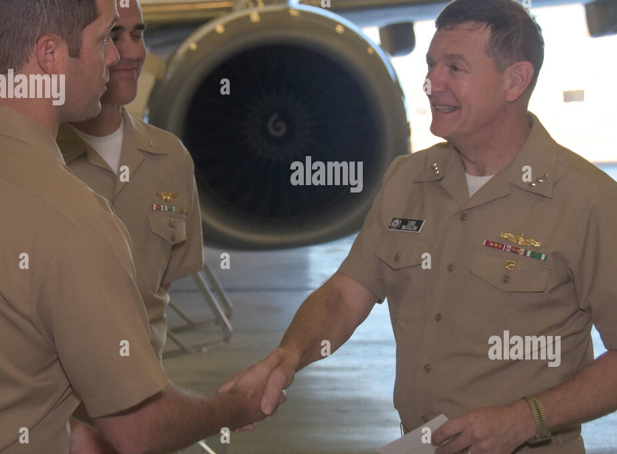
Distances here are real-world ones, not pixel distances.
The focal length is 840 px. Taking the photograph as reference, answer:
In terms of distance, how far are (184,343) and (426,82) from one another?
3.13m

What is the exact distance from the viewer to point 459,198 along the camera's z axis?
65.2 inches

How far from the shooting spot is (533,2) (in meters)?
5.88

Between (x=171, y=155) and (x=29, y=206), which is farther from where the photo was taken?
(x=171, y=155)

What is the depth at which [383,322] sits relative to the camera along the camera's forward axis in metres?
5.25

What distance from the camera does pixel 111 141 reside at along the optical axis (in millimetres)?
2222

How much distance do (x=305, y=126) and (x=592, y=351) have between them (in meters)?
2.10

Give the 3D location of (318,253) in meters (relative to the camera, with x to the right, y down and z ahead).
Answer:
(0.11, 0.27, 8.47)

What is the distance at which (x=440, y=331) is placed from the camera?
1574mm

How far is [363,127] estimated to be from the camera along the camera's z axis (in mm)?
3514

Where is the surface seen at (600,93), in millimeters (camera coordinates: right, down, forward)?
(5263, -2404, 15022)

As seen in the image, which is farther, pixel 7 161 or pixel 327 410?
pixel 327 410

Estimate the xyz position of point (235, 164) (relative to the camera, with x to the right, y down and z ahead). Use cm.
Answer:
(-30, -26, 351)

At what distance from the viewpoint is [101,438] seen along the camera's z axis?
4.15ft

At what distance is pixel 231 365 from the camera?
412cm

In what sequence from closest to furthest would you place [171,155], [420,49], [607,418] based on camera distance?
[171,155], [607,418], [420,49]

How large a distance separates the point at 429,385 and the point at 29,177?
84cm

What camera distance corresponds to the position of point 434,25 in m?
1.68

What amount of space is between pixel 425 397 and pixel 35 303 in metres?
0.79

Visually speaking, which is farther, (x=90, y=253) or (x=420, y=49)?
(x=420, y=49)

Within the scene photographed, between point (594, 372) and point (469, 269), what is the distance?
29cm

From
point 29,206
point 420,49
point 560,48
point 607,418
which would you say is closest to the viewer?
point 29,206

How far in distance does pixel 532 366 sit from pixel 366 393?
2.33 meters
